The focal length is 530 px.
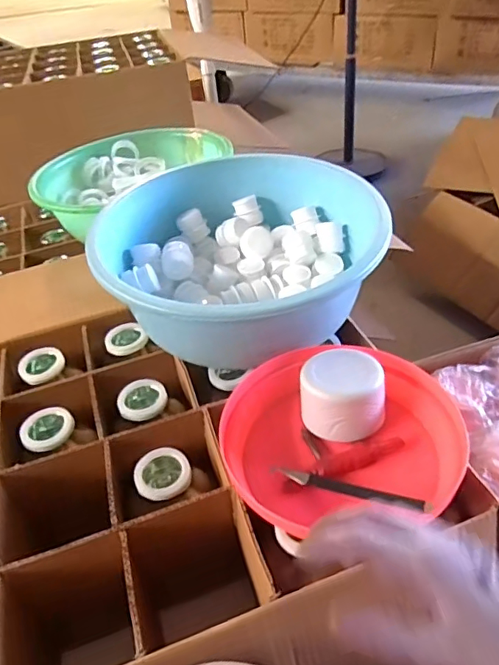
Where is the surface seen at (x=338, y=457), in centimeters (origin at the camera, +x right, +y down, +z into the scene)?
(8.6, 12.1, 50.9)

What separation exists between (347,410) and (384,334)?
641 mm

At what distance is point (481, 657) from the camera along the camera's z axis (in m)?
0.26

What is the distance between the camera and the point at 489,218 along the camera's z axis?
4.309 ft

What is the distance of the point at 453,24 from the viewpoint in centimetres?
227.4

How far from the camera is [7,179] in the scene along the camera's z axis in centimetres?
122.9

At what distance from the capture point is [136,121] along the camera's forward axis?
4.035 feet

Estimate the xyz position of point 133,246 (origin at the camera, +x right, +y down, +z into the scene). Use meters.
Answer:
(-0.161, -0.120, 0.733)

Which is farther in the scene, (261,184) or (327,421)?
(261,184)

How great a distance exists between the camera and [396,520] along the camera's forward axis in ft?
1.02

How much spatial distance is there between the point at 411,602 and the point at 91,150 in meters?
1.00

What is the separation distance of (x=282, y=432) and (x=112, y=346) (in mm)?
286

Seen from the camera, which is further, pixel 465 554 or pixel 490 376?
pixel 490 376

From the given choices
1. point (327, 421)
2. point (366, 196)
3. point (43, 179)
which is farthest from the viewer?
point (43, 179)

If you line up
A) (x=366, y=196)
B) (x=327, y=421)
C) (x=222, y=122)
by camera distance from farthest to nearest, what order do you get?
(x=222, y=122)
(x=366, y=196)
(x=327, y=421)

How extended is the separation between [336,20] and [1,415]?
8.296 feet

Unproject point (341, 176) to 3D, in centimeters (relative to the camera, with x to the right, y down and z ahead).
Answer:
(12.5, -21.2, 71.9)

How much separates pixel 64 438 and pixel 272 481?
259mm

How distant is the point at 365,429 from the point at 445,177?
1211mm

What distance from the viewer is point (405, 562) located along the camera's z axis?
287mm

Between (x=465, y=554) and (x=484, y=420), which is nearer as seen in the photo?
(x=465, y=554)

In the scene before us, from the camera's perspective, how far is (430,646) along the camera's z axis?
0.869ft

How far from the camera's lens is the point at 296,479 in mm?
503
